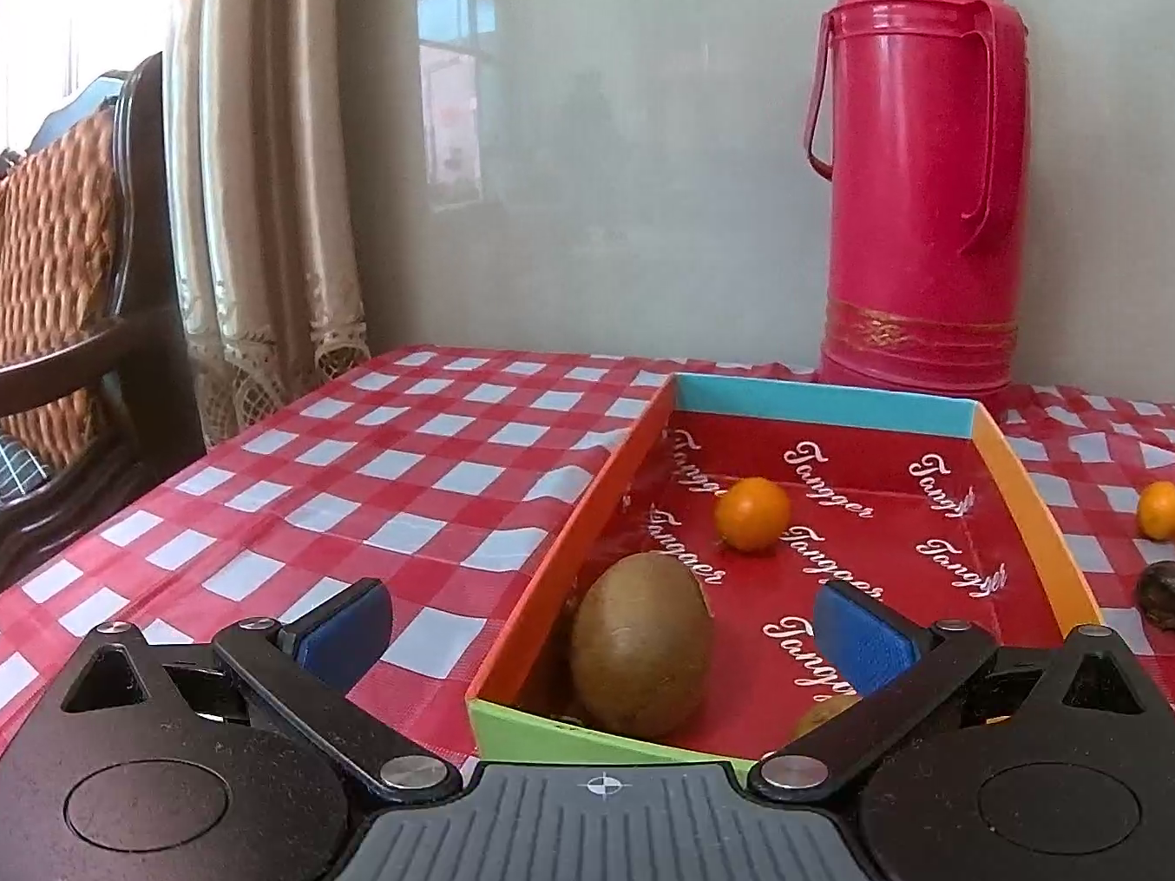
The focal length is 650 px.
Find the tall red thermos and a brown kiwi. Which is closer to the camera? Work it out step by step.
Tall red thermos: pixel (918, 168), depth ≈ 34.0 cm
Brown kiwi: pixel (640, 646), depth ≈ 17.0 cm
Depths: 17.0 < 34.0
Closer to the camera: brown kiwi
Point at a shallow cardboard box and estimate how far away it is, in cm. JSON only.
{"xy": [840, 407], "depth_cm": 31.8}
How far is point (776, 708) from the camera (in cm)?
19.7
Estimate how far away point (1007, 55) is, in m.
0.262
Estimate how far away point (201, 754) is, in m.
0.055
